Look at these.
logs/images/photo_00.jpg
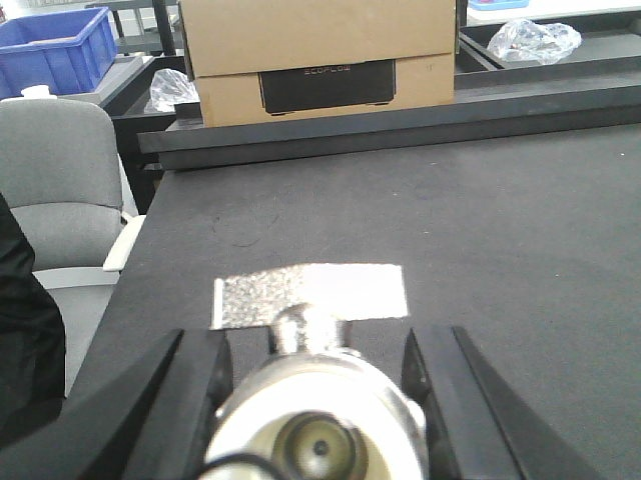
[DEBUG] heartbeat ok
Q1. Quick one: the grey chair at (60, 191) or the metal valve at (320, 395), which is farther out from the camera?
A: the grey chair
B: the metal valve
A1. A

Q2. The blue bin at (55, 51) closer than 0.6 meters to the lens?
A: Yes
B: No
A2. B

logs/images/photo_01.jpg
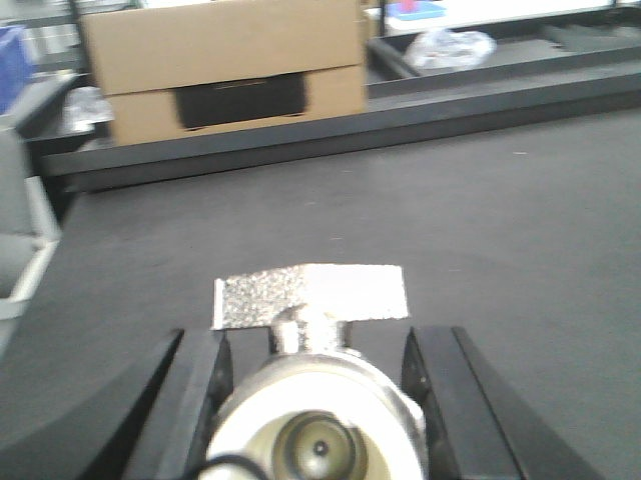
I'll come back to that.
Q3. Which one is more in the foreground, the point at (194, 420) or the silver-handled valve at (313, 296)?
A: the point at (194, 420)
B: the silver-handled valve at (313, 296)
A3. A

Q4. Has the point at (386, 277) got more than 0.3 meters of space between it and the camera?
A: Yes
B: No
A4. B

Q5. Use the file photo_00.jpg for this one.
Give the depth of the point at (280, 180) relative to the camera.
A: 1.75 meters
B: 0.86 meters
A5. B

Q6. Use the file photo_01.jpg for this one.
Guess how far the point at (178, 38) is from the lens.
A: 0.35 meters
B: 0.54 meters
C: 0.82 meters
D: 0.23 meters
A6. C

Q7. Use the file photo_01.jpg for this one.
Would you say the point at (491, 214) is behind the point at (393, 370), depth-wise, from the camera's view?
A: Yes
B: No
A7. A

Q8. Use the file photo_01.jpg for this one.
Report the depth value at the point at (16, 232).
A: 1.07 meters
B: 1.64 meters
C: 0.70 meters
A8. A

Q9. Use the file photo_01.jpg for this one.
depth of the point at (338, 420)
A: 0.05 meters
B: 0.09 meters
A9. B

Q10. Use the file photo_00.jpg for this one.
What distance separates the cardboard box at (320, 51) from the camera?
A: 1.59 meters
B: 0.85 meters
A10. B

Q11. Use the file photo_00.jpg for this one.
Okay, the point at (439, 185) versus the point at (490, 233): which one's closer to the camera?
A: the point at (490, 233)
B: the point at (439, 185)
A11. A

